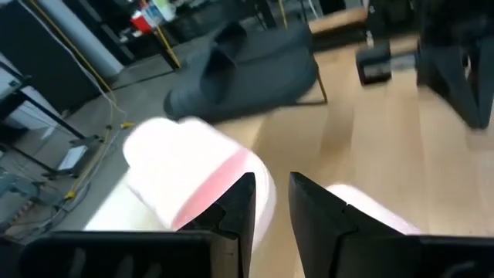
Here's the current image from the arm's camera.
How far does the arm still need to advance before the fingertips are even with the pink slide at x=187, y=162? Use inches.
4.0 in ahead.

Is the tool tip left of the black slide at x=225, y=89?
no

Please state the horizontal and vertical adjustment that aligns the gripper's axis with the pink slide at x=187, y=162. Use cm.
The in-plane displacement from the gripper axis to the pink slide at x=187, y=162 amounts to 6.4 cm to the left and 3.6 cm down.

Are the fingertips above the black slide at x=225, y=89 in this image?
No.

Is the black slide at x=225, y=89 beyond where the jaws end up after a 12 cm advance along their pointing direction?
yes

